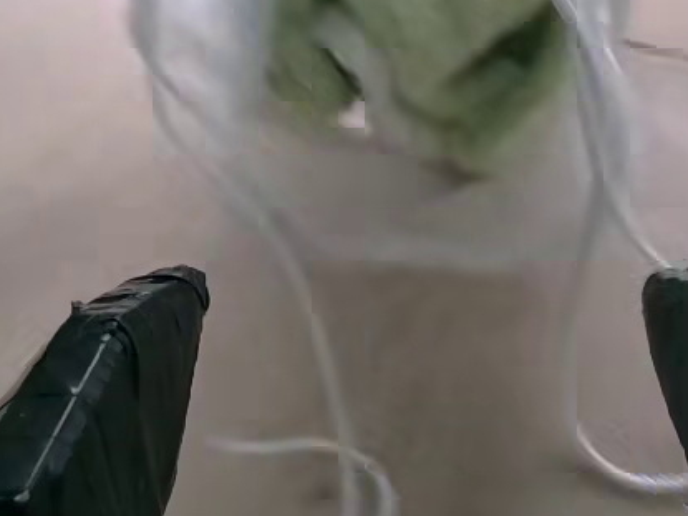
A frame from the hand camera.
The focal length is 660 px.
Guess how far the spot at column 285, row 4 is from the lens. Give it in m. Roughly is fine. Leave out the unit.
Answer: 0.16
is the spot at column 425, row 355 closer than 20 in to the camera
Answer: yes
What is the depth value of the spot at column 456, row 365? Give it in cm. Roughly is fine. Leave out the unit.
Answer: 16
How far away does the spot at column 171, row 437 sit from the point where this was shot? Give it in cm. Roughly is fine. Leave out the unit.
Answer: 8
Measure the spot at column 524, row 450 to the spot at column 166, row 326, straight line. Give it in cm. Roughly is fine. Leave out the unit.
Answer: 10
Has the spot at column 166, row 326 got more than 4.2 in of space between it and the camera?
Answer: no
